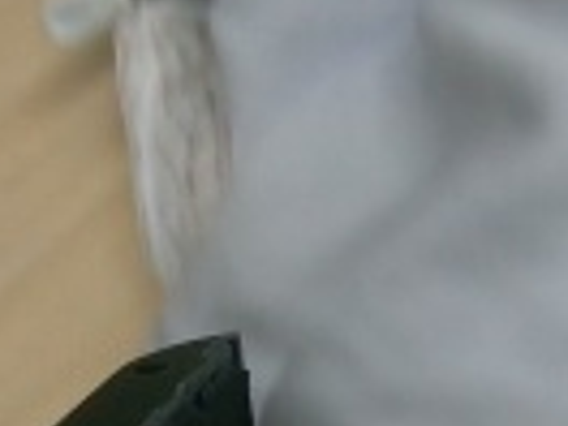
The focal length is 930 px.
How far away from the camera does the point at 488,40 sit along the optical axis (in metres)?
0.100

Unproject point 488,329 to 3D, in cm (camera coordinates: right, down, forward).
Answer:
(2.0, 1.1, 9.0)

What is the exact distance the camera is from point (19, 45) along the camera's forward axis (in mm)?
234

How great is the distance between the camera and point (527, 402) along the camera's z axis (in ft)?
0.282

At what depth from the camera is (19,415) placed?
0.186 metres

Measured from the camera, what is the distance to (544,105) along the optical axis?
0.299 ft

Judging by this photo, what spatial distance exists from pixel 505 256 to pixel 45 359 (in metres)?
0.122

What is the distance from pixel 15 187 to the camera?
0.213 meters

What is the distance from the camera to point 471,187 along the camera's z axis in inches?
3.72

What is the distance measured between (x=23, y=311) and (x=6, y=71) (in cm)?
6.1

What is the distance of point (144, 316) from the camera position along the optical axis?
192mm

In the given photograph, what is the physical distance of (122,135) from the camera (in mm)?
216

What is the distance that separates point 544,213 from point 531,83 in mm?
14

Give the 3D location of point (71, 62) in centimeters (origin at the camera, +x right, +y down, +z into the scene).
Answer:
(-4.4, -3.2, 22.9)

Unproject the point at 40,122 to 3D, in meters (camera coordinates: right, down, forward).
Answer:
(-0.049, -0.018, 0.221)
